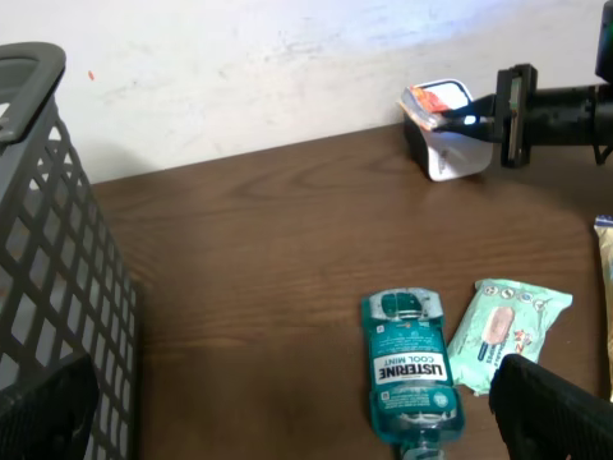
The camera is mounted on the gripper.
Ignoring sideways offset, the teal Listerine mouthwash bottle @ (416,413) is ahead of the fingertips along the gripper's pointing direction by 0.151 m.
To line the gripper up with the teal Listerine mouthwash bottle in its own frame, it must move 0.192 m down.
Measured against the claw, the teal Listerine mouthwash bottle lies right.
Laterally, the teal package @ (512,312) lies away from the gripper tips by 0.200 m right.
The axial distance from the jaws to the teal package @ (512,312) is 0.230 m.
